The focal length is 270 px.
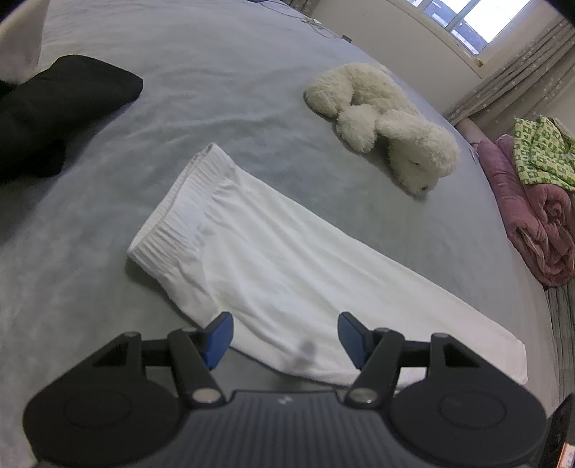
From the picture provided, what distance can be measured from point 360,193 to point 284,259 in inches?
6.45

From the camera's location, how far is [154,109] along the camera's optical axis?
228 mm

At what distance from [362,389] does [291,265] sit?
0.149m

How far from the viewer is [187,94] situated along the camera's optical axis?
10.26 inches

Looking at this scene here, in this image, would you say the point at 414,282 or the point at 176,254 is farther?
the point at 414,282

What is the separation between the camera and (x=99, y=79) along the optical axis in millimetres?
176

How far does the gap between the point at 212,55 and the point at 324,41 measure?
633 millimetres

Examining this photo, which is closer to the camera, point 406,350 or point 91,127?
point 406,350

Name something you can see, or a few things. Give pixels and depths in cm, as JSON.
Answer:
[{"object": "elastic waistband", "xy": [179, 212], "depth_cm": 15.3}, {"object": "grey bed", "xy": [223, 83], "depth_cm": 30.4}]

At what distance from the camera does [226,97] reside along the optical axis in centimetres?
28.9

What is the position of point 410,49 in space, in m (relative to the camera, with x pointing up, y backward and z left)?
(1.628, -1.519, -1.011)

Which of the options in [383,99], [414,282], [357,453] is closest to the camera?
[357,453]

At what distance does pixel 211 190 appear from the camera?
0.621 feet

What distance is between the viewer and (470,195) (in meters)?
0.599

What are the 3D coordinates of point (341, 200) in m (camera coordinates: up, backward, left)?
(0.057, -0.290, -0.063)

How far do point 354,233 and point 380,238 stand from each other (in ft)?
0.133

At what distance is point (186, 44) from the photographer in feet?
1.079

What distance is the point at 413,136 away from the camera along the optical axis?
325 millimetres
